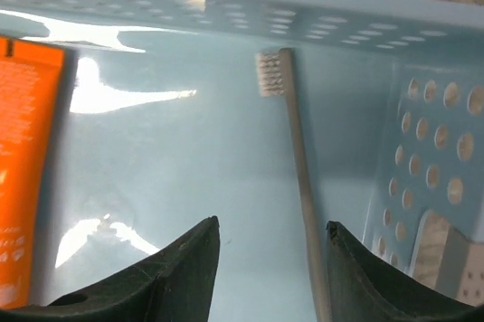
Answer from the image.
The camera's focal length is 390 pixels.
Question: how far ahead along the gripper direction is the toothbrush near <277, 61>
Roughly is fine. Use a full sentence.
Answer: In the pointing direction, the distance still to close between the jaws and the toothbrush near <277, 61> is 3 inches.

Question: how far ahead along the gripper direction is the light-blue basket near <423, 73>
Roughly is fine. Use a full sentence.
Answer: In the pointing direction, the distance still to close between the jaws and the light-blue basket is 2 inches.

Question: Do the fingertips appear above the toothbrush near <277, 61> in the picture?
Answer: No.

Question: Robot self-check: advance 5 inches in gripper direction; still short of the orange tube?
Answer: no

